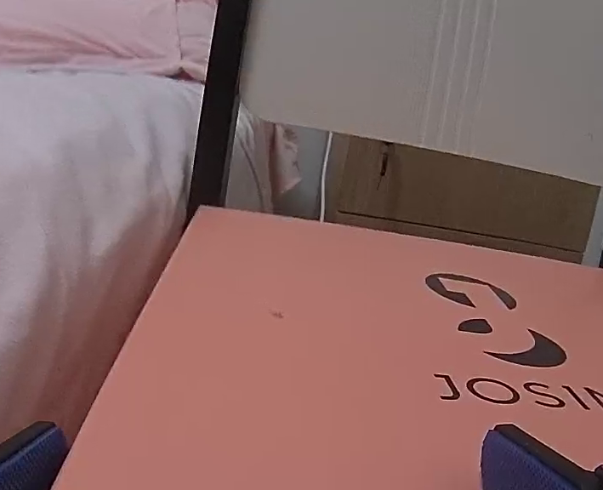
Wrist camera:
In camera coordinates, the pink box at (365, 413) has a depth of 170mm.
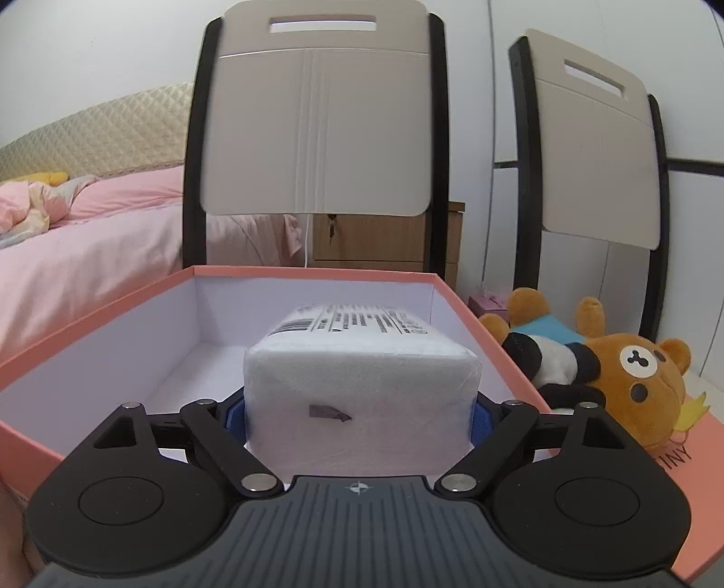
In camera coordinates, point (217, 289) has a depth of 402mm.
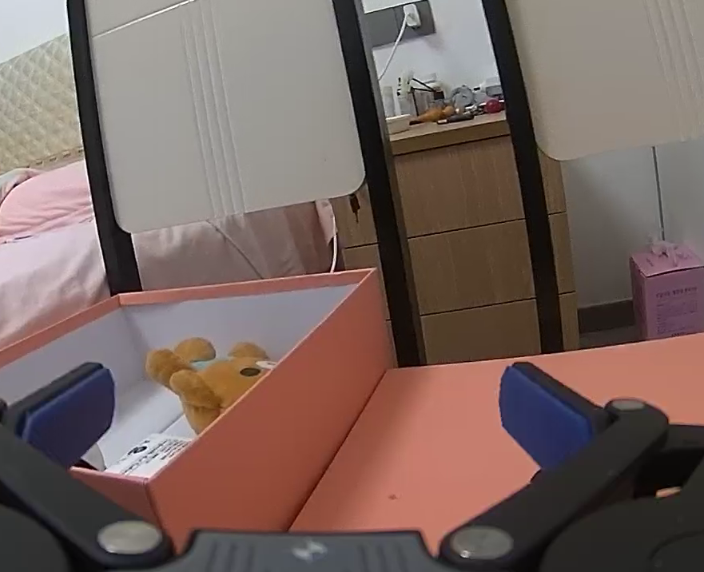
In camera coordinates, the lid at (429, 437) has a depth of 394mm.
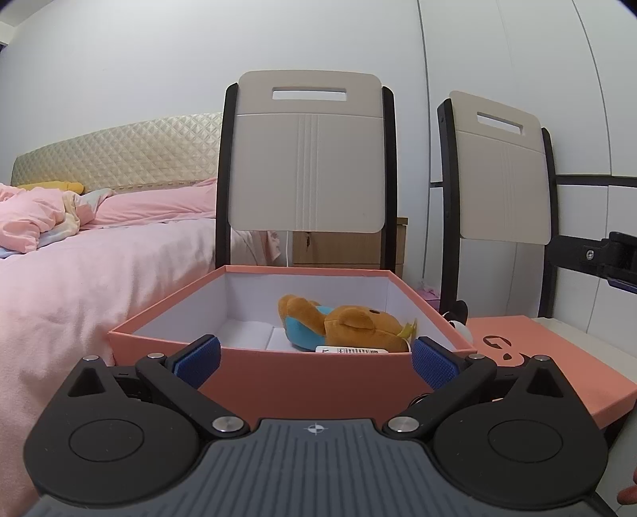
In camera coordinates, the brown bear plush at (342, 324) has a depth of 362mm.
